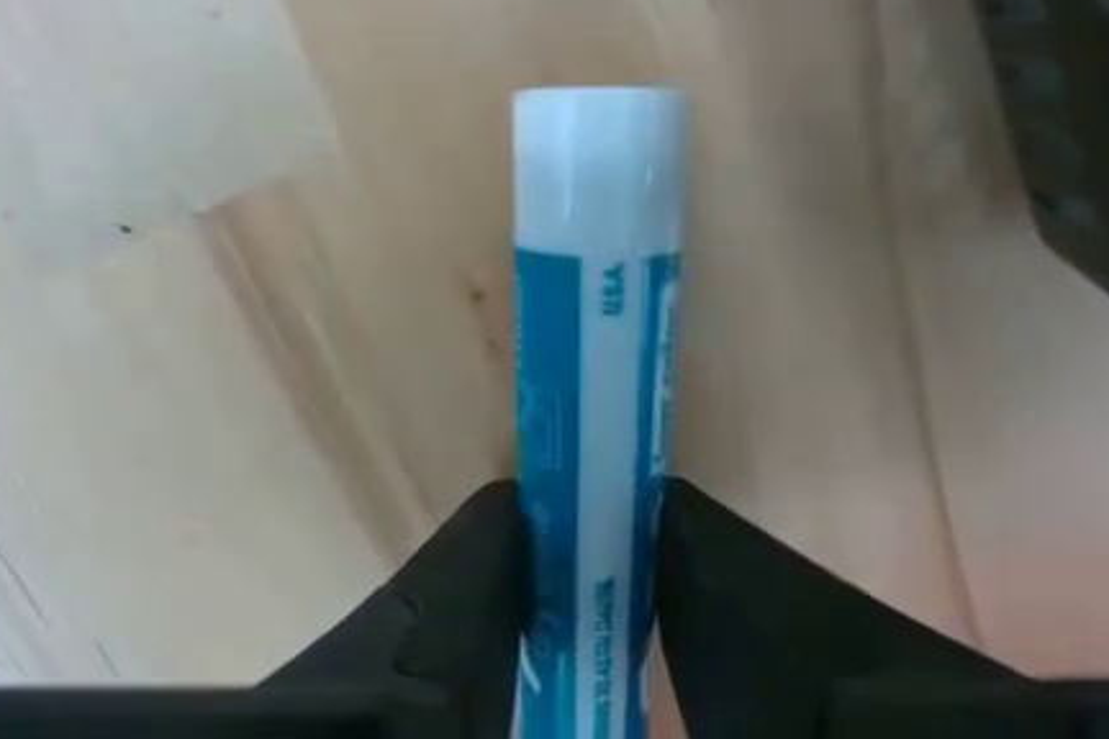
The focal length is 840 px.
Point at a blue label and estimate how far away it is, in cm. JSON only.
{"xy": [548, 273], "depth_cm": 8.4}
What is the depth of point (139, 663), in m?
0.117
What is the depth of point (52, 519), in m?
0.111
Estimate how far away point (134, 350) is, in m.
0.105
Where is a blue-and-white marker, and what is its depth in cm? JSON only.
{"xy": [599, 137], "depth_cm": 7.9}
